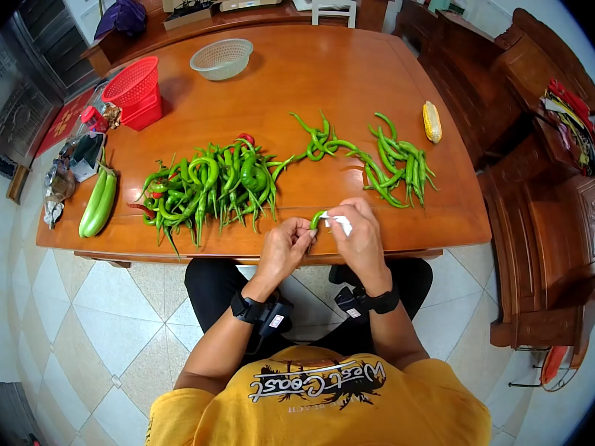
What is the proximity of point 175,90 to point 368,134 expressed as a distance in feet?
1.835

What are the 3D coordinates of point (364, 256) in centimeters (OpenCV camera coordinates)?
(9.2, 4.6, 30.4)

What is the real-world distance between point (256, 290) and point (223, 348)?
4.21 inches

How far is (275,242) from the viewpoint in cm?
33.0

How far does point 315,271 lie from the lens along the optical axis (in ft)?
3.047

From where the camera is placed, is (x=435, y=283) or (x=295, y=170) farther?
(x=435, y=283)

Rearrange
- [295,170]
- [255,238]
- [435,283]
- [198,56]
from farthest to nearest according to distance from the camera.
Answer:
[435,283], [198,56], [295,170], [255,238]

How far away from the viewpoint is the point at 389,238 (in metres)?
0.407

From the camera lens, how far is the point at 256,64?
0.552 m

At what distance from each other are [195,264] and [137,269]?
2.157 ft

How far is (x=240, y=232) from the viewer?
39.9 centimetres

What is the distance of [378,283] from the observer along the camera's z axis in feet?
1.012

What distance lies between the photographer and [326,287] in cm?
89.2

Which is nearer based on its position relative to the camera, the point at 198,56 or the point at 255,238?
the point at 255,238

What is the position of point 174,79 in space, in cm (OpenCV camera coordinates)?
(-39.1, -46.3, 55.3)

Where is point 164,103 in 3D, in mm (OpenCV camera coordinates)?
(-376, -341, 508)

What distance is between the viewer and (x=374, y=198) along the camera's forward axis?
0.426 meters

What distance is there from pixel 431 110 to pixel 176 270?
111.8 cm

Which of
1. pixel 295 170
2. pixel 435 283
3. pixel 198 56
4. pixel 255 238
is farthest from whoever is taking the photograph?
pixel 435 283

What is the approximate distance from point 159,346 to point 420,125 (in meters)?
1.276

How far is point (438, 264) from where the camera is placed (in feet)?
3.119

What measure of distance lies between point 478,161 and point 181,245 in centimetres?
150.8
